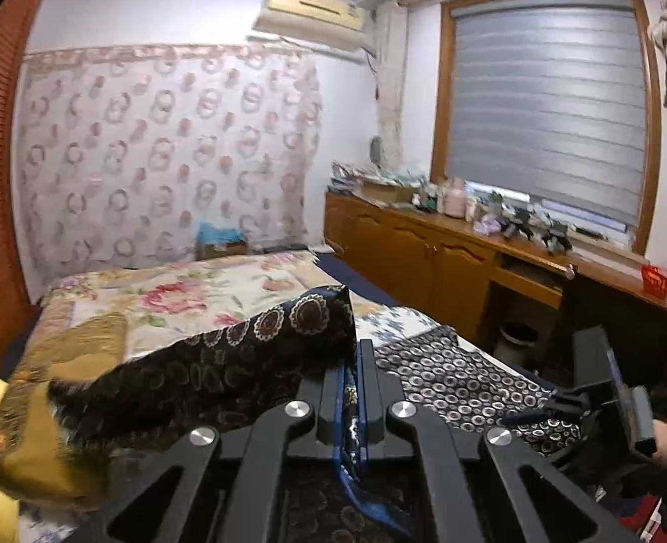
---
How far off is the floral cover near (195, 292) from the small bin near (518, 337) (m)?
Roughly 1.61 m

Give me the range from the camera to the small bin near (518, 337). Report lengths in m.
Roughly 1.45 m

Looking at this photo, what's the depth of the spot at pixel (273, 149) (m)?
Roughly 2.00 m

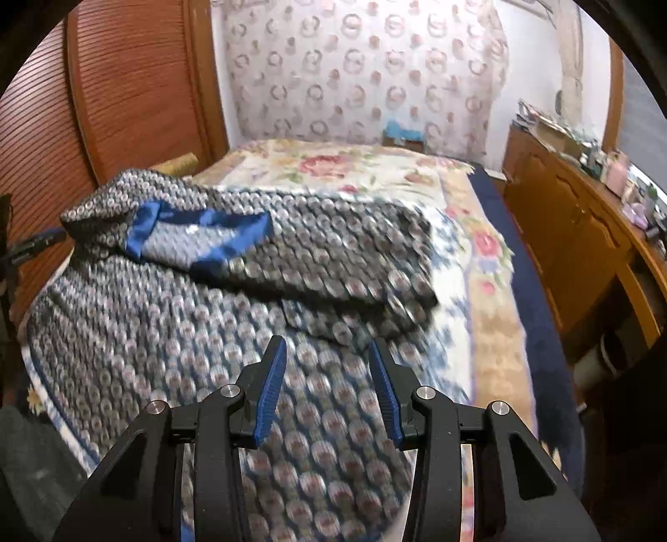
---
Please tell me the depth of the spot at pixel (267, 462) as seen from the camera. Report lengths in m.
Roughly 0.13 m

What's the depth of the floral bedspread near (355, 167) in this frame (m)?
Roughly 1.09 m

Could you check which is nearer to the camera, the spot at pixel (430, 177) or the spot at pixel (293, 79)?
The spot at pixel (430, 177)

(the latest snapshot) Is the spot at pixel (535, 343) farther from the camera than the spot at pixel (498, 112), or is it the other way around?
The spot at pixel (498, 112)

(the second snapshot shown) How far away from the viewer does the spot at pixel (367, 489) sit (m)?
Roughly 0.12 m

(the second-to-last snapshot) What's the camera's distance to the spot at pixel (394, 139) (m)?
Roughly 2.09 m

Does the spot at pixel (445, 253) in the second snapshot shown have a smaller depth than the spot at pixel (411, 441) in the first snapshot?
No

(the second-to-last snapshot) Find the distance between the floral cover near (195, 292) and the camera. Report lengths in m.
Roughly 1.14 m

